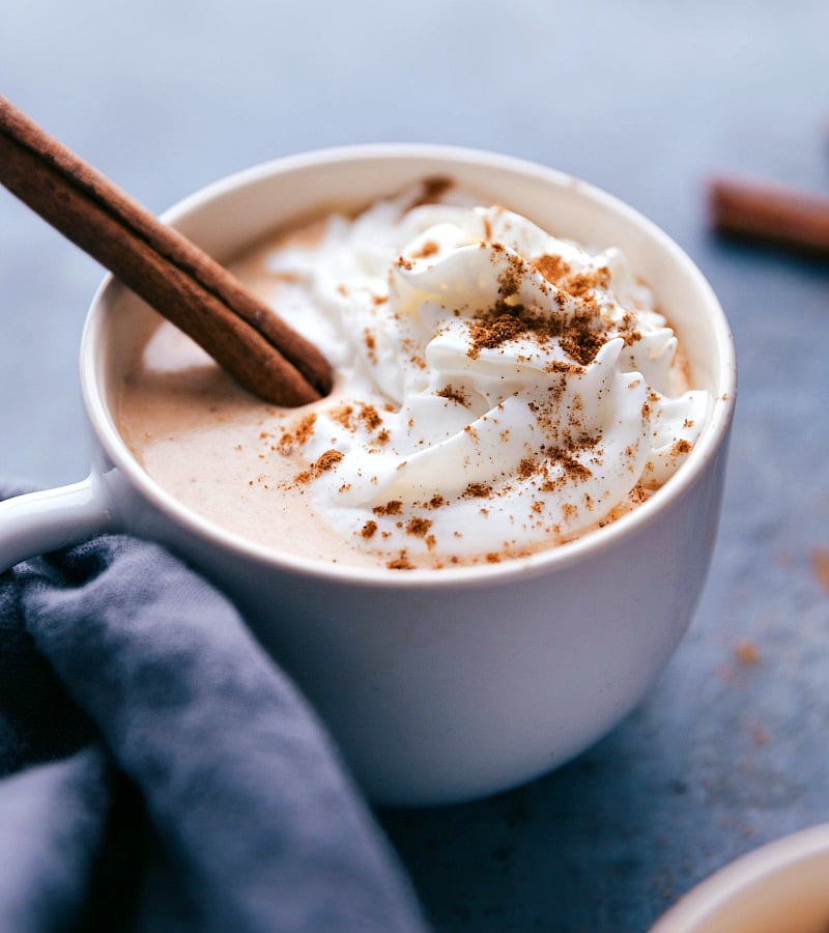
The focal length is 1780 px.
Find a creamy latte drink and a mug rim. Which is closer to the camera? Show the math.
Creamy latte drink: at (429, 391), depth ≈ 26.5 cm
Mug rim: at (448, 573), depth ≈ 23.2 cm
Comparison: 23.2 < 26.5
Closer: mug rim
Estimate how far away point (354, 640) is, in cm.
23.8
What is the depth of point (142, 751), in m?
0.232
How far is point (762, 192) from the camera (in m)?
0.384
